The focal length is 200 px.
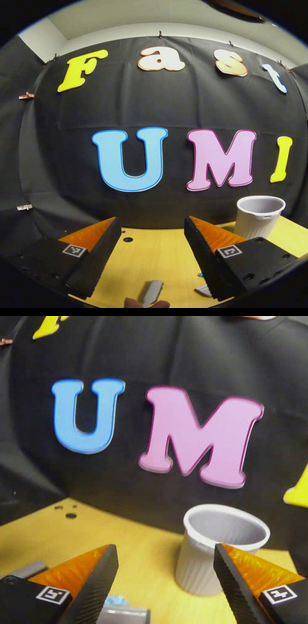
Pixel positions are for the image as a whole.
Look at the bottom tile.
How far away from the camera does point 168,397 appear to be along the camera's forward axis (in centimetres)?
59.7

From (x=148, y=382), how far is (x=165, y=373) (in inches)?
2.50

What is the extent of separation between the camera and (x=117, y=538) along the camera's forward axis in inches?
29.29

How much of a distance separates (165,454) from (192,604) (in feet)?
1.87

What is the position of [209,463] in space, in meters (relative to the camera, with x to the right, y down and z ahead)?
(0.190, -0.023, 0.650)

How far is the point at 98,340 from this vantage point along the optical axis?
1.818ft

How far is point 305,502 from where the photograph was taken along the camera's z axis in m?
0.58

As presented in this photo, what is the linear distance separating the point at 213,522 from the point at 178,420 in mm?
401

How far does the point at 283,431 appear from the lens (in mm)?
528

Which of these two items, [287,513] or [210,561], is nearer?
[210,561]

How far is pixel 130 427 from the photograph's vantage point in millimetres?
679

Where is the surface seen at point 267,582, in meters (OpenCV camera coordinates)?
(0.060, 0.071, 0.076)

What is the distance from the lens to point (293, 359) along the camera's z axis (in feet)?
1.36

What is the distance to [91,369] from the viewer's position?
0.61 metres

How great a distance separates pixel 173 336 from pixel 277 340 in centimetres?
36.0

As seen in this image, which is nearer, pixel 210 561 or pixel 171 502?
pixel 210 561

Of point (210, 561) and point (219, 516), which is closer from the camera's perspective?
point (210, 561)
